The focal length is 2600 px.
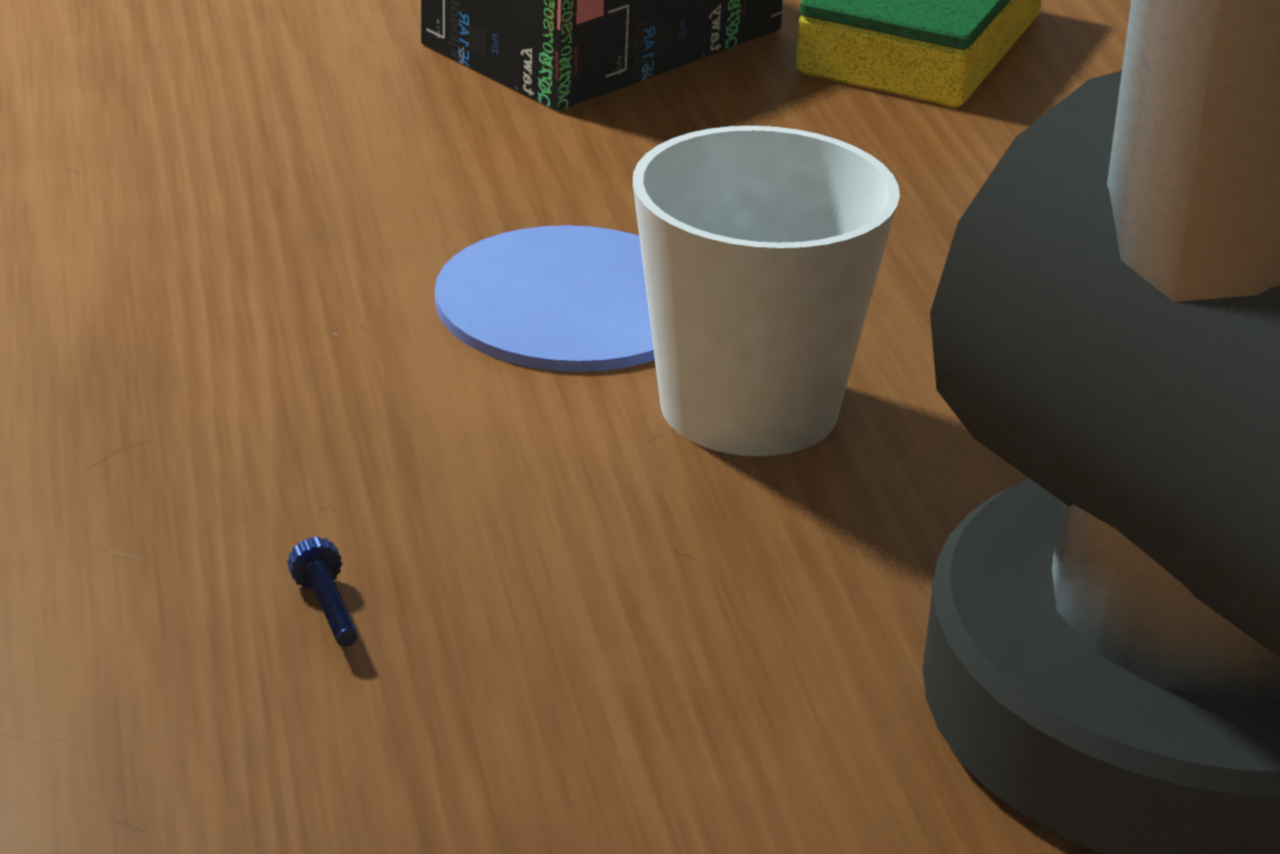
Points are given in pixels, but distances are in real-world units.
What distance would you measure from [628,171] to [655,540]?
232 millimetres

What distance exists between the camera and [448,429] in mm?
785

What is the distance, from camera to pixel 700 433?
2.559 ft

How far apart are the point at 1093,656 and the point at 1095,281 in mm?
100

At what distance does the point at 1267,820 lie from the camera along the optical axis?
611 mm

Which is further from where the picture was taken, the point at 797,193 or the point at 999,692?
the point at 797,193

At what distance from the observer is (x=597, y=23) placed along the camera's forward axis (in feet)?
3.180

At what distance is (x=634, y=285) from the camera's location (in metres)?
0.857

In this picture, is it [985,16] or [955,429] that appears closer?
[955,429]

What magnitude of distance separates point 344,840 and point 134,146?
1.263 feet

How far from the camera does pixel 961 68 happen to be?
98.2 cm

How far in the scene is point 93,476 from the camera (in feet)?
2.479

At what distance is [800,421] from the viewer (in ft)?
2.542

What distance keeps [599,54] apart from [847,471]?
0.266 m

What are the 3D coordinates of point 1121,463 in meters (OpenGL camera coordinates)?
(0.111, -0.008, -0.599)

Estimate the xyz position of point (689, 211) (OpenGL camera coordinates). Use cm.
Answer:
(1.5, 6.6, -79.4)

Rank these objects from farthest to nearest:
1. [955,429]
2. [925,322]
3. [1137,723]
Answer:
[925,322] → [955,429] → [1137,723]
